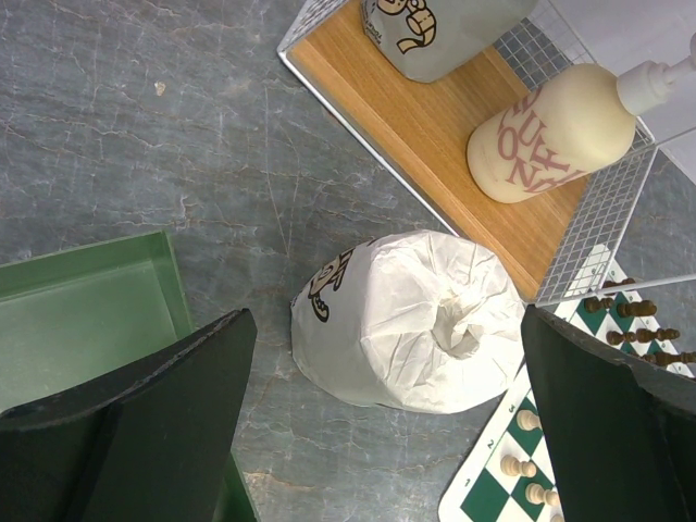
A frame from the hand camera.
Taken left-right from the claw, the board near (483, 497) is located 7.3 cm right.
Taken left-right from the claw, the dark brown pawn near (644, 309) is located 26.1 cm right.
Taken left-right from the claw, the lotion bottle near (563, 133) is located 12.2 cm right.
Projected onto the approach axis, the distance from the fingertips to the board near (483, 497) comes to 1.1 cm.
